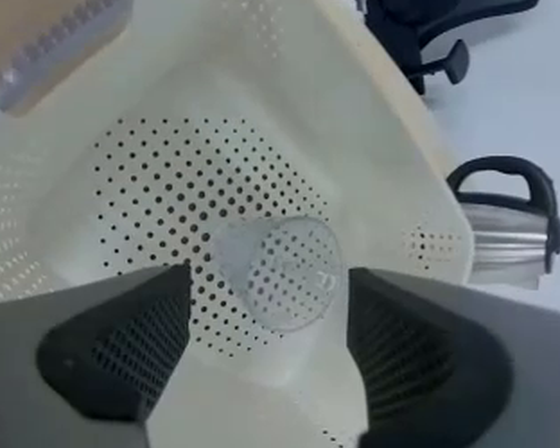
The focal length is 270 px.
### Do you think the basket floor at pixel (166, 172) or the point at (298, 153) is closer to the camera?
A. the point at (298, 153) B. the basket floor at pixel (166, 172)
B. the basket floor at pixel (166, 172)

### closer one? the point at (79, 224) / the point at (219, 79)
A. the point at (219, 79) B. the point at (79, 224)
B. the point at (79, 224)

### I'd like the distance from the camera to the point at (205, 266).
A. 7.2 cm B. 10.9 cm C. 16.4 cm D. 24.7 cm
D. 24.7 cm

### what's the real distance the point at (219, 79) to the basket floor at pixel (166, 172)
A. 2.2 cm B. 1.0 cm C. 10.7 cm D. 4.9 cm
C. 10.7 cm

### Quick sanity check: the point at (496, 244) more than 60 cm out from the camera?
A. Yes B. No
B. No

### How long would a straight line from the point at (79, 224) to the point at (298, 153) be?
A. 21.9 cm B. 37.7 cm
A. 21.9 cm

### Give me the range from the camera to the point at (417, 6).
A. 69.0 cm B. 120.6 cm
A. 69.0 cm

### Judging from the image, how far is the point at (496, 244) from the point at (205, 266)?
A. 40.6 cm B. 87.2 cm C. 18.9 cm
A. 40.6 cm

